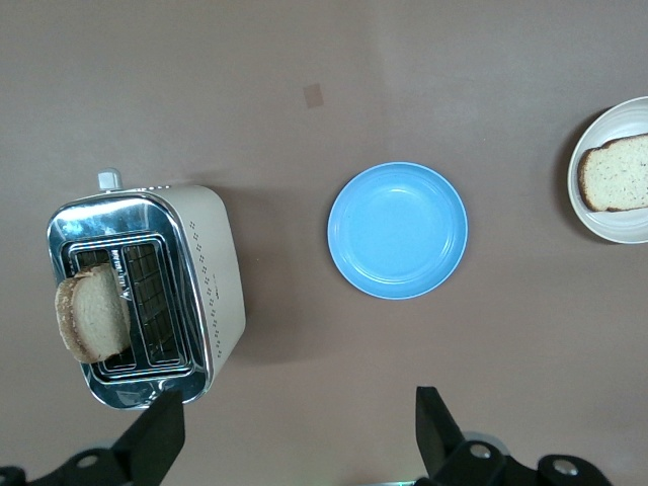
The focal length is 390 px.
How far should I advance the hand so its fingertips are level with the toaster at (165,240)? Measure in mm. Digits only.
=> 250
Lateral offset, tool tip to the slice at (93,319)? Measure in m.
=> 0.234 left
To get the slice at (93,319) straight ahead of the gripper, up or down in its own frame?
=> down
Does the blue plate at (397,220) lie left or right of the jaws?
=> right
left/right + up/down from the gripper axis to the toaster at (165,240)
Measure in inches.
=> 6.3 left / 1.9 up
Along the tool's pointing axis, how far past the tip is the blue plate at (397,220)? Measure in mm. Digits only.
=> 417
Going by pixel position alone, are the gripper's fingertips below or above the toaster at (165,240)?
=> below
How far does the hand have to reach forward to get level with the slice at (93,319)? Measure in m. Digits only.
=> 0.239
